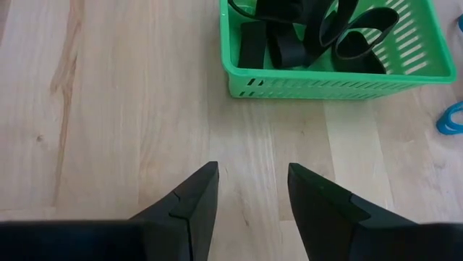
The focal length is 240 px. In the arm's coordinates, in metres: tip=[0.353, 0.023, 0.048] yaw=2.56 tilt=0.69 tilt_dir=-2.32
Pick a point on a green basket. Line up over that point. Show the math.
Green basket: pixel (412, 51)
Going straight down, the gripper lands at: (237, 184)
Offset right in the image ≈ 0.125 m
Offset up in the image ≈ 0.093 m
Image right, in the arm's axes = (cos(yaw), sin(yaw)) = (cos(2.56), sin(2.56)) = (-0.836, 0.549)
Image up, in the arm's axes = (-sin(yaw), cos(yaw)) = (-0.549, -0.836)
Move = offset right * image right + offset up * image up = 0.125 * (-0.836, 0.549) + 0.093 * (-0.549, -0.836) = (-0.156, -0.009) m
New position = tip + move = (0.353, 0.023) + (-0.156, -0.009) = (0.197, 0.014) m
Length of the move = sqrt((-0.156)^2 + (-0.009)^2) = 0.156 m
Lined up before moving (within 0.02 m)? 0.156 >= 0.02, so no
